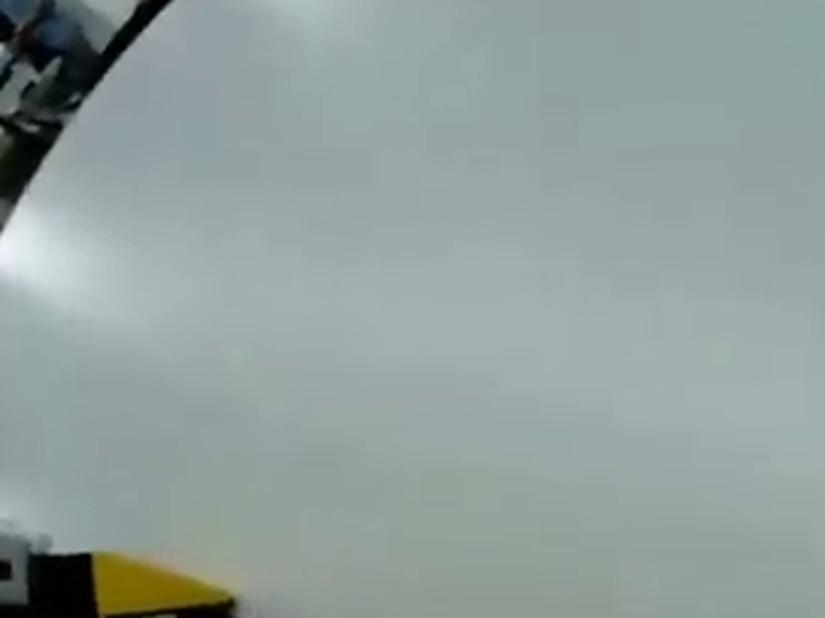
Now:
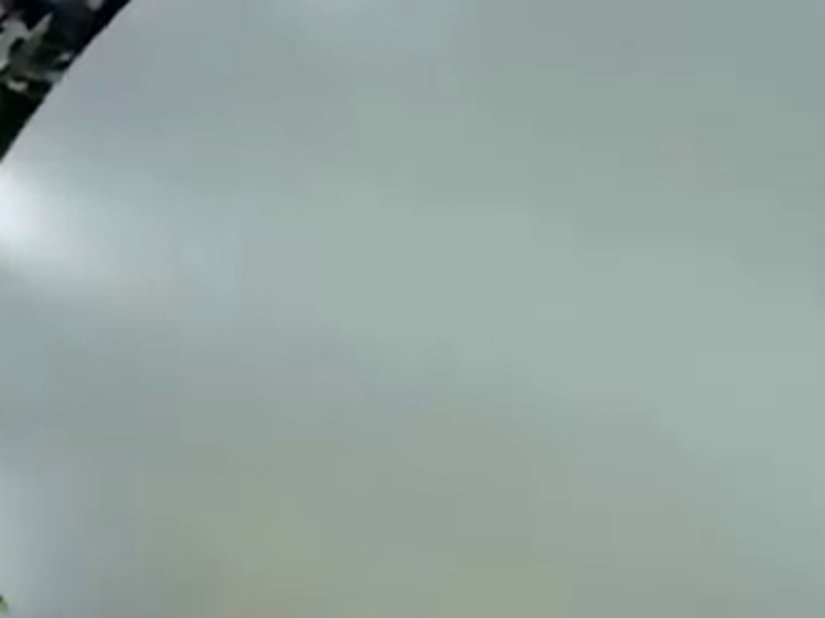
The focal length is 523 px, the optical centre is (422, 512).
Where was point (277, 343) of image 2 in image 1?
[255, 324]
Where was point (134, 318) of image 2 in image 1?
[143, 320]
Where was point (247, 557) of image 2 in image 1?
[230, 499]
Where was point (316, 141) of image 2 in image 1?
[287, 160]
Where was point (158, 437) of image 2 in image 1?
[162, 412]
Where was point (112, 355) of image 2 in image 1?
[124, 353]
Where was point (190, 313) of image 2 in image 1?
[188, 310]
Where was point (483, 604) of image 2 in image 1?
[418, 513]
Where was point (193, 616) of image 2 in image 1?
[186, 558]
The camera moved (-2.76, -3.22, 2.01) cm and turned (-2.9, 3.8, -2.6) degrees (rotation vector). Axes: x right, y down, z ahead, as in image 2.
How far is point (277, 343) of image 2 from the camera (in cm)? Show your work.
In image 1: (255, 324)
Lens distortion: too large to triangulate
Estimated depth ≈ 16.7 cm
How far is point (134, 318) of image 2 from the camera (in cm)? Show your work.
In image 1: (143, 320)
Lens distortion: too large to triangulate
Estimated depth ≈ 19.7 cm
